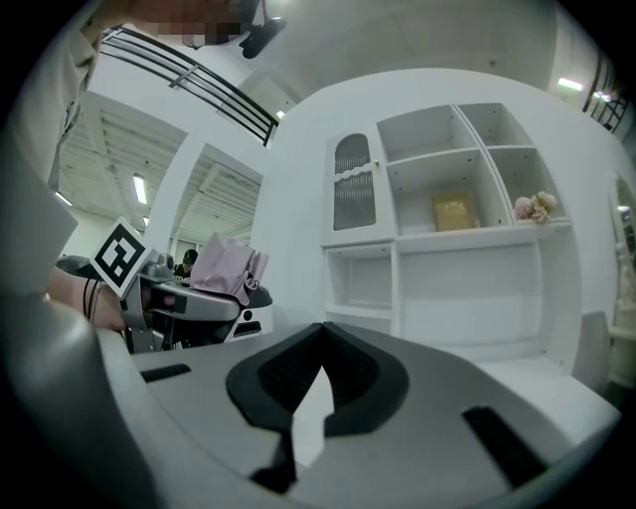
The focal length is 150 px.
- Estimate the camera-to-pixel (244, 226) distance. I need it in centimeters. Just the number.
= 376.0
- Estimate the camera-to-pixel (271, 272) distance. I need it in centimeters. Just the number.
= 119.3
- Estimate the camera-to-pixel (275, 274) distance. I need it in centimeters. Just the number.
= 116.1
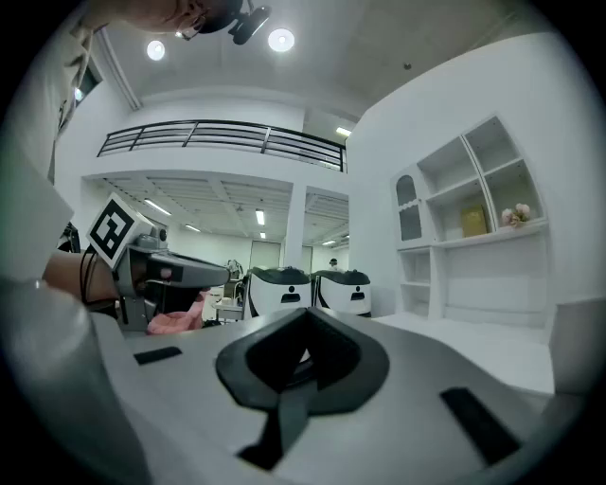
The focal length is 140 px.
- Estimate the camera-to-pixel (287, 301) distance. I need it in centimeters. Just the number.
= 108.5
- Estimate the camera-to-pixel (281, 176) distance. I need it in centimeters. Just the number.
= 205.1
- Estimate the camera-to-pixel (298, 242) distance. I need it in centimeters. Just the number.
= 197.3
